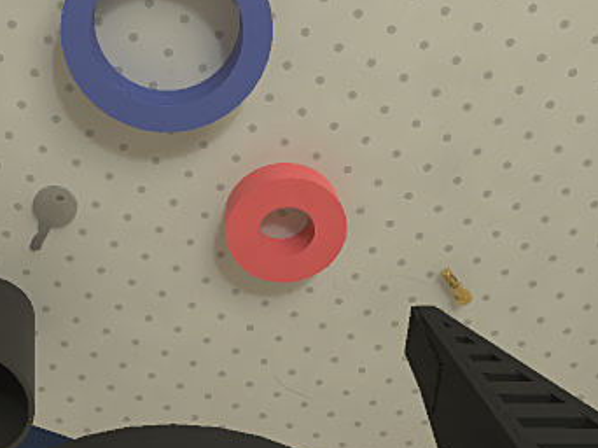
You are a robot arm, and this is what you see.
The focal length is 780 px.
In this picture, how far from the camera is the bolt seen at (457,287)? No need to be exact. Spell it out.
fifty centimetres
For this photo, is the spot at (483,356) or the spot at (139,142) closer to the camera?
the spot at (483,356)
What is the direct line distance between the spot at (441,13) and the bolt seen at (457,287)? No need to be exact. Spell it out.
seventeen centimetres
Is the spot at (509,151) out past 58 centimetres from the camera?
no
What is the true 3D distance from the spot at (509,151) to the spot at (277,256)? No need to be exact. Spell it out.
fourteen centimetres
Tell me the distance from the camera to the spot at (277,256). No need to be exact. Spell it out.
forty-five centimetres
